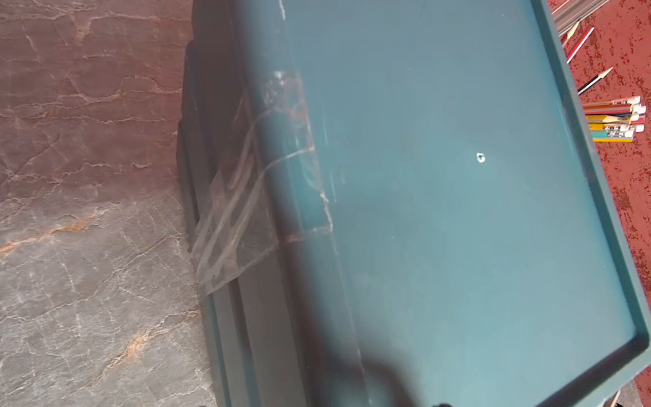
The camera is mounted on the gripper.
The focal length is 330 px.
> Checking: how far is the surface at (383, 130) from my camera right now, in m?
Roughly 0.121 m
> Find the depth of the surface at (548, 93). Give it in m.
Roughly 0.183 m
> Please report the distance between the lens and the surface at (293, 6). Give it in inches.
Roughly 4.5 in
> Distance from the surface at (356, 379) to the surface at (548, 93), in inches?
Roughly 7.0 in
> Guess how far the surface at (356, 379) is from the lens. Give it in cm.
Roughly 8.4 cm
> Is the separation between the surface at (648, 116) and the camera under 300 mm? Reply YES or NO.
NO
